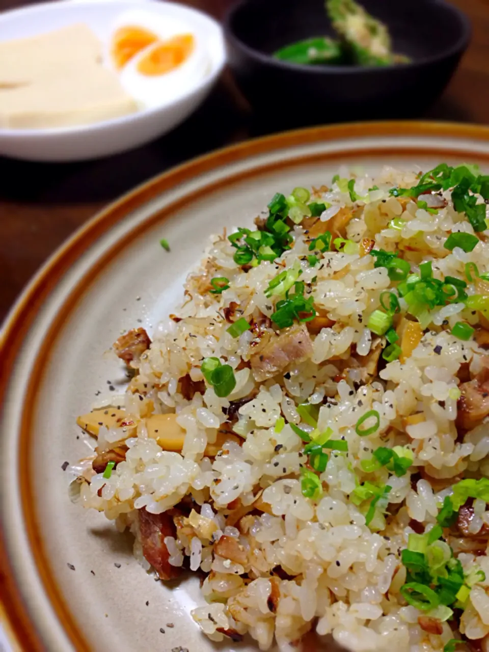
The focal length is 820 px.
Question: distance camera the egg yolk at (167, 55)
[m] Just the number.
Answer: 0.434

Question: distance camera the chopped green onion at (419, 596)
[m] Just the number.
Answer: 0.240

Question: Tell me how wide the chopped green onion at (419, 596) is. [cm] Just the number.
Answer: 0.7

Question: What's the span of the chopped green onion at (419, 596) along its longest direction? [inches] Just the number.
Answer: 0.5

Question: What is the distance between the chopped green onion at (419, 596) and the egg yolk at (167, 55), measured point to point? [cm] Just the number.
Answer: 30.9

